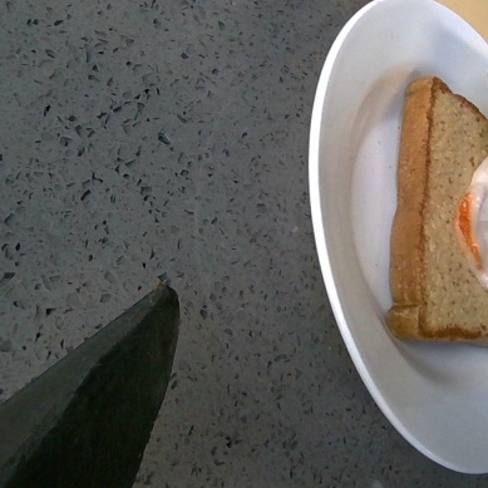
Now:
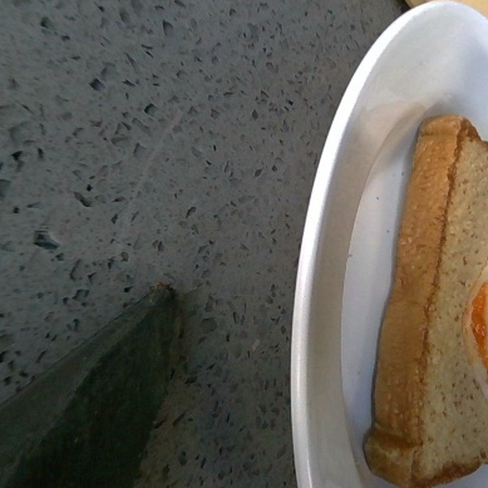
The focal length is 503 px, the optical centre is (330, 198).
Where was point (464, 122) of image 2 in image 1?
[435, 79]
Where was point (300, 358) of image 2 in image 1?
[315, 191]
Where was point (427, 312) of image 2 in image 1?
[421, 214]
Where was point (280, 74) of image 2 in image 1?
[296, 56]
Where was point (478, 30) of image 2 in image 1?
[437, 14]
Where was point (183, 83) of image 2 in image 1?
[234, 56]
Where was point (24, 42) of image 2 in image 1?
[148, 30]
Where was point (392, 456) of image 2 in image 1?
[404, 314]
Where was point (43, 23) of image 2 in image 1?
[156, 21]
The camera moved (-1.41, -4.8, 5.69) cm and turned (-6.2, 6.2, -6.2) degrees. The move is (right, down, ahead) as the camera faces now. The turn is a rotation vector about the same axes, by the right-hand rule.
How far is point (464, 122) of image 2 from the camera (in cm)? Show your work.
Match in image 1: (435, 79)
Lens distortion: small
Without the rotation = (435, 79) rotated by (6.2, -6.2, 6.2) degrees = (397, 32)
Parallax in y = 32 - 122 = -90 px
Pixels from centre = 32 - 198 = -166 px
Depth = (focal length × move down - pixels from centre × move ahead) / parallax = (503 × (-4.8) - (-166) × 5.69) / (-90) = (-2414.4 - (-944.54)) / (-90) = -1469.86 / (-90) = 16.3 cm
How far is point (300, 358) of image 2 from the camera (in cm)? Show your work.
Match in image 1: (315, 191)
Lens distortion: small
Without the rotation = (315, 191) rotated by (6.2, -6.2, 6.2) degrees = (264, 131)
Parallax in y = 131 - 358 = -227 px
Pixels from centre = 131 - 198 = -67 px
Depth = (focal length × move down - pixels from centre × move ahead) / parallax = (503 × (-4.8) - (-67) × 5.69) / (-227) = (-2414.4 - (-381.23)) / (-227) = -2033.17 / (-227) = 9.0 cm
